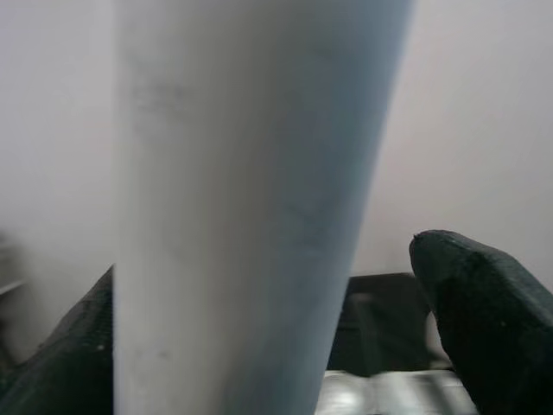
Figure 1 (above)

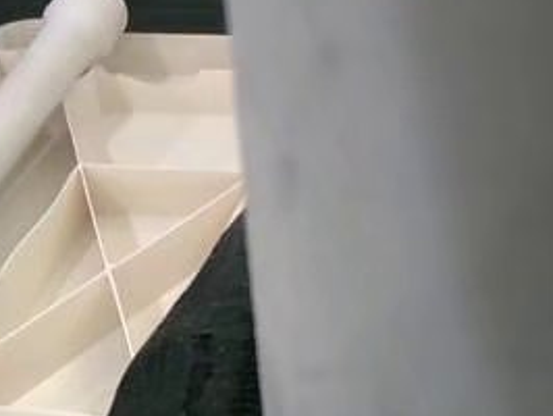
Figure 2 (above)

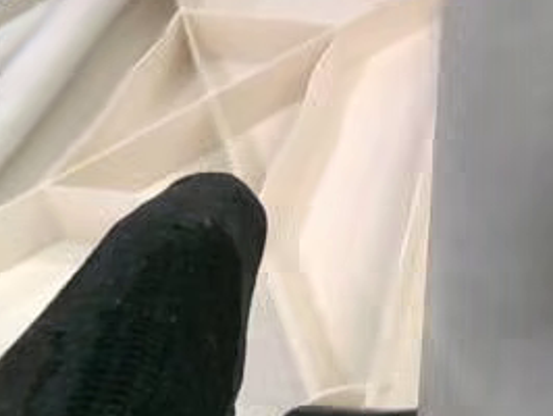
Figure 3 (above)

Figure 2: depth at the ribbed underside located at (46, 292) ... 39 cm
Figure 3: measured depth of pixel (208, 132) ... 41 cm
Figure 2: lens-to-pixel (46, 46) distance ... 45 cm
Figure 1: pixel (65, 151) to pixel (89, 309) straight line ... 85 cm
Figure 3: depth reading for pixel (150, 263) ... 8 cm
